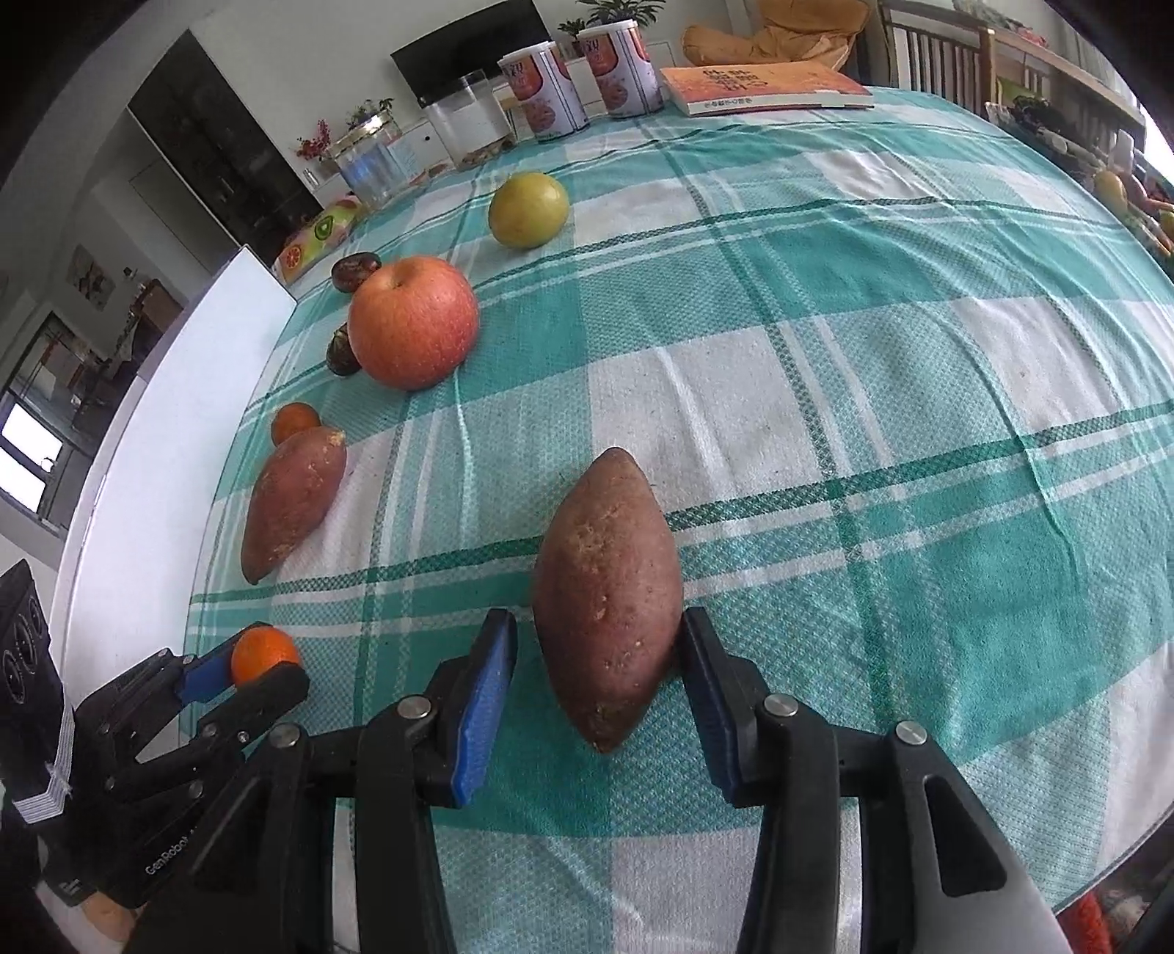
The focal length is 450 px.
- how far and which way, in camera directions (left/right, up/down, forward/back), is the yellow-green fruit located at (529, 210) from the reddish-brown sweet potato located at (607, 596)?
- 40 millimeters to the left, then 191 millimeters up, then 117 millimeters forward
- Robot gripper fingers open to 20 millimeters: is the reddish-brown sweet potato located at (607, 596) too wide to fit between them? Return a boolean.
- true
